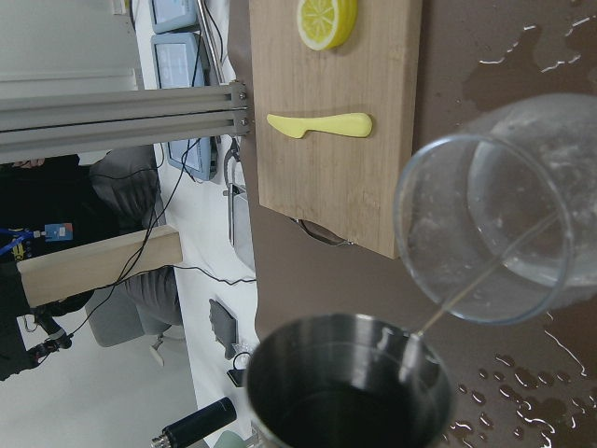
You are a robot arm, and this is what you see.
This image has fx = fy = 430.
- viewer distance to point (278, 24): 48.2 cm
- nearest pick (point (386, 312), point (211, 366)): point (386, 312)
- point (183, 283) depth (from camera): 130.9 cm
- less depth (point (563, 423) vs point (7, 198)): point (563, 423)
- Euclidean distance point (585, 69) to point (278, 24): 32.1 cm
